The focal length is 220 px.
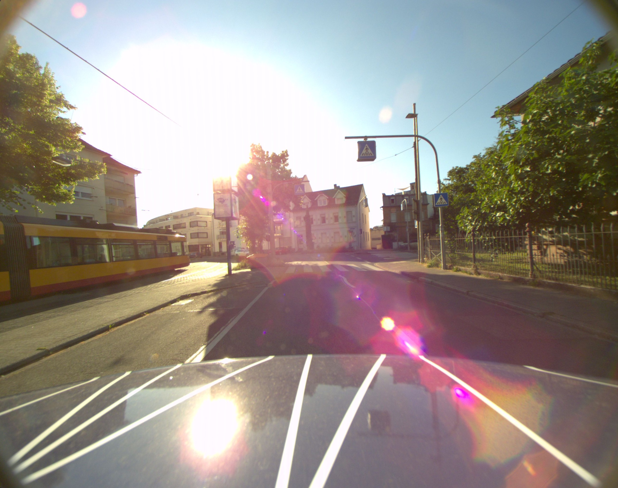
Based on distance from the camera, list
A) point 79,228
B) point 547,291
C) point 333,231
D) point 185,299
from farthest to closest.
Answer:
point 333,231, point 79,228, point 185,299, point 547,291

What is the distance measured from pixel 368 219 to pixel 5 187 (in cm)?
4773

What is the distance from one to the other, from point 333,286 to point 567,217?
6.85 m

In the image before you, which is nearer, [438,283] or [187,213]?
[438,283]

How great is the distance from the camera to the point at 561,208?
5457mm

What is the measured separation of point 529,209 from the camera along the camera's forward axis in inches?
238

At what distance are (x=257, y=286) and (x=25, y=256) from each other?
8410 millimetres

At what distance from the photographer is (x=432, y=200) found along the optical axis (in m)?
9.56

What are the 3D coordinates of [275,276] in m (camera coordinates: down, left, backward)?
(1.61, 1.85, -11.63)

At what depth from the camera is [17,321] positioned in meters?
6.18

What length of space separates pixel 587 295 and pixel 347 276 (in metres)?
7.34

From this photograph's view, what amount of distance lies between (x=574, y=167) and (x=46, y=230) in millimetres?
17255

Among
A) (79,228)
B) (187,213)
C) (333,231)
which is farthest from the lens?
(187,213)

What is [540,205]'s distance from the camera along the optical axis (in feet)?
19.3

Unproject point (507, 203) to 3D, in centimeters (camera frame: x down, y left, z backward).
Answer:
(-131, -610, -669)

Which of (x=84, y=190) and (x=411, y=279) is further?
(x=84, y=190)

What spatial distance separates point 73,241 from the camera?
9.67 m

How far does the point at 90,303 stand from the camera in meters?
7.91

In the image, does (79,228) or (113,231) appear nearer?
(79,228)

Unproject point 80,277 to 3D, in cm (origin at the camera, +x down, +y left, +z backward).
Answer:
(140, 1035, -978)

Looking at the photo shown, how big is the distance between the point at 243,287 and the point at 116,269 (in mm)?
8277

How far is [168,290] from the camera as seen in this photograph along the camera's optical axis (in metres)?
9.14

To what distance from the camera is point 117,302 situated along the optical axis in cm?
777
